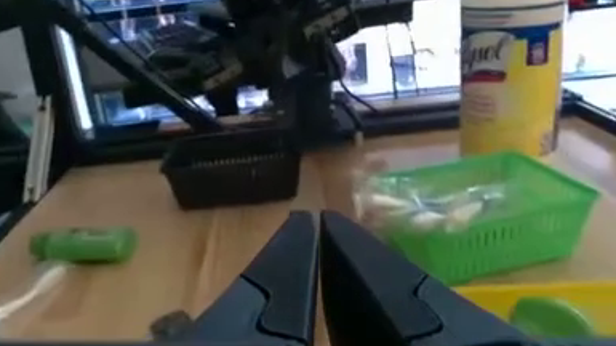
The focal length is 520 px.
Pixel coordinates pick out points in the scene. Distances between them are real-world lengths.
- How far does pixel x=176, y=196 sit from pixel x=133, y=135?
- About 9.9 inches.
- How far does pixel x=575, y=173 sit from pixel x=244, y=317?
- About 23.1 inches.
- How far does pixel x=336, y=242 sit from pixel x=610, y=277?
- About 15.1 inches.
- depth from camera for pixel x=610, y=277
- About 15.7 inches.
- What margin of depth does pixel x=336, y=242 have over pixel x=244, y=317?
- About 1.0 inches.
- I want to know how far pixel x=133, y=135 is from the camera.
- About 30.1 inches.
